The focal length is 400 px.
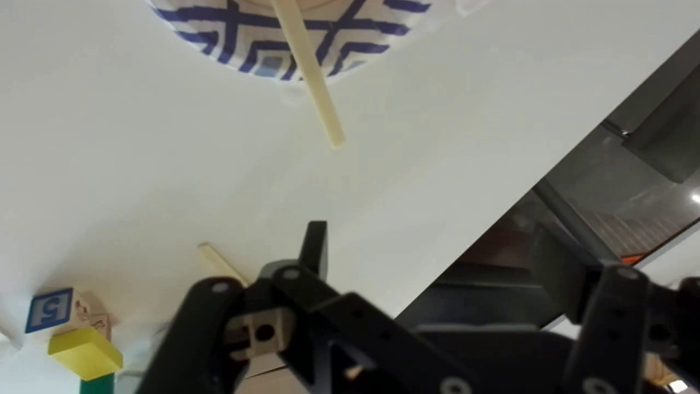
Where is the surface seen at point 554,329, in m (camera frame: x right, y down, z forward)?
(0.543, 0.353, 1.083)

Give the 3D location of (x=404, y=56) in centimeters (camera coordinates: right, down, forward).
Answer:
(3.4, -9.4, 26.4)

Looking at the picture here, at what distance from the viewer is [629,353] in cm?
7.8

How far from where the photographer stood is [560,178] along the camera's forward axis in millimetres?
2221

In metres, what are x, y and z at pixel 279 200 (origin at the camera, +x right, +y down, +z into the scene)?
(-0.060, 0.001, 0.324)

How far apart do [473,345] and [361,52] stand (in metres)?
0.17

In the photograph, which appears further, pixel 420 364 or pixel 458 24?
pixel 458 24

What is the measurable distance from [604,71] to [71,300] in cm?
47.5

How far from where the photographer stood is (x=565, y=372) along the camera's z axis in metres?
0.08

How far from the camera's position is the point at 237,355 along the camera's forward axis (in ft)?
0.36

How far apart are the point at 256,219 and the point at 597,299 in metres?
0.27

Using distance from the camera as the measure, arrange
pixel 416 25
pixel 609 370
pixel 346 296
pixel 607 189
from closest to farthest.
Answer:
pixel 609 370, pixel 346 296, pixel 416 25, pixel 607 189

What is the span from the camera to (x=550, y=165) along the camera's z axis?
430 mm

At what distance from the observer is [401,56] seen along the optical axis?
0.26 meters

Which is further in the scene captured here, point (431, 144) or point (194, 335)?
point (431, 144)

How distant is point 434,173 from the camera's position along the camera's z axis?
0.37 meters

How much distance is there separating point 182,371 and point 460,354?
0.188 ft

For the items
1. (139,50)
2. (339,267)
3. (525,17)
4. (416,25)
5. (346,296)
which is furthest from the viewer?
(339,267)

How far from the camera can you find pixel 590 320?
0.09 m

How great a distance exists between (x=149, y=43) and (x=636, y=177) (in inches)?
117.55

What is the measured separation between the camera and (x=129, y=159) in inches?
9.86

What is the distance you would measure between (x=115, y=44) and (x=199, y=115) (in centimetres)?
5.7

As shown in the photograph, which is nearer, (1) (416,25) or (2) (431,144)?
(1) (416,25)
